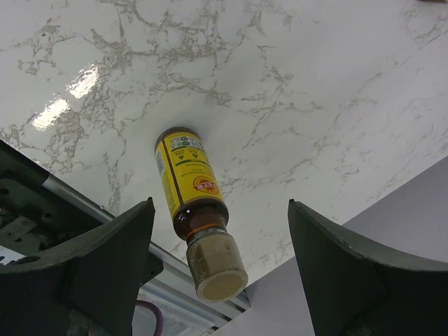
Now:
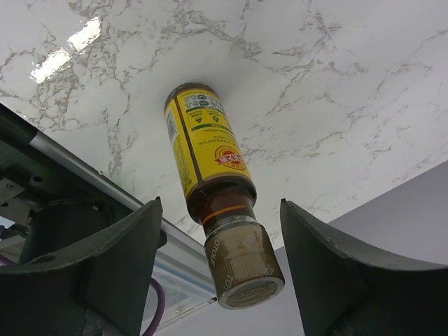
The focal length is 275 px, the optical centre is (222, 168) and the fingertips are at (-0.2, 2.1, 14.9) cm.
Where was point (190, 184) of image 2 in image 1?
[175, 207]
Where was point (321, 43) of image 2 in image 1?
[280, 89]
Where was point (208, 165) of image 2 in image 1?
[188, 191]
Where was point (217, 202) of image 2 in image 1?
[195, 220]
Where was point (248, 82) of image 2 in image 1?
[223, 124]
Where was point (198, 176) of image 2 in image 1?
[180, 201]
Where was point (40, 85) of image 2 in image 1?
[53, 136]
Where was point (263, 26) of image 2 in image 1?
[230, 80]
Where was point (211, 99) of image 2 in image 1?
[192, 139]
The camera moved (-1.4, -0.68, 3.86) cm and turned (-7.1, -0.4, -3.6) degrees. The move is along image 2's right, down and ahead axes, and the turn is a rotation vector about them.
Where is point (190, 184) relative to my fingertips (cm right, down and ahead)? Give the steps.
In image 1: (175, 207)
Lens distortion: small
Corrected for the turn = (175, 207) rotated by (7.1, 0.4, 3.6) degrees = (176, 170)
Disparity in x = 176 - 190 = -14 px
Pixels from centre = 176 - 222 = -46 px
Depth = (focal length · move right - pixels from centre · move ahead) / disparity = (275 · (-1.4) - (-46) · 3.86) / (-14) = (-385 - (-177.56)) / (-14) = -207.44 / (-14) = 14.8 cm
Right of the camera = (x - centre x) · depth / focal length = (190 - 222) · 14.8 / 275 = -1.7 cm
Down from the camera = (y - centre y) · depth / focal length = (184 - 168) · 14.8 / 275 = 0.9 cm
Offset = (right, down, depth) - fingertips = (-1.7, 0.9, 14.8) - (-0.2, 2.1, 14.9) = (-1.5, -1.2, -0.1) cm
Between the fingers? maybe
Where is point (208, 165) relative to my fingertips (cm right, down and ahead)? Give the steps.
In image 1: (188, 191)
Lens distortion: small
Corrected for the turn = (188, 191) rotated by (7.1, 0.4, 3.6) degrees = (190, 155)
Disparity in x = 190 - 208 = -18 px
Pixels from centre = 190 - 222 = -32 px
Depth = (focal length · move right - pixels from centre · move ahead) / disparity = (275 · (-1.4) - (-32) · 3.86) / (-18) = (-385 - (-123.52)) / (-18) = -261.48 / (-18) = 14.5 cm
Right of the camera = (x - centre x) · depth / focal length = (208 - 222) · 14.5 / 275 = -0.7 cm
Down from the camera = (y - centre y) · depth / focal length = (165 - 168) · 14.5 / 275 = -0.2 cm
Offset = (right, down, depth) - fingertips = (-0.7, -0.2, 14.5) - (-0.2, 2.1, 14.9) = (-0.5, -2.3, -0.4) cm
Between the fingers? maybe
